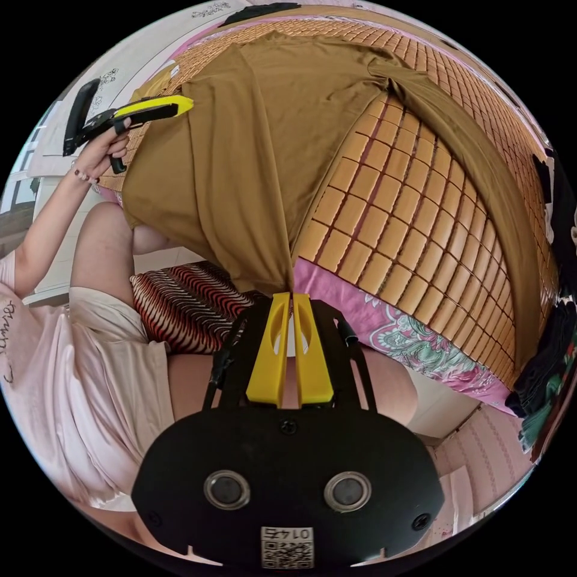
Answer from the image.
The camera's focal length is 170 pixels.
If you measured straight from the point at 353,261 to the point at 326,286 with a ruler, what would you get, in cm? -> 4.1 centimetres
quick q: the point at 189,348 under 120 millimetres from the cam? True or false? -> false
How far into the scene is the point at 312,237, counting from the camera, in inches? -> 6.8 inches
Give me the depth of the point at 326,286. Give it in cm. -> 18.7 centimetres
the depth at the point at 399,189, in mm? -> 140 millimetres
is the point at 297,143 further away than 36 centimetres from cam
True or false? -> false
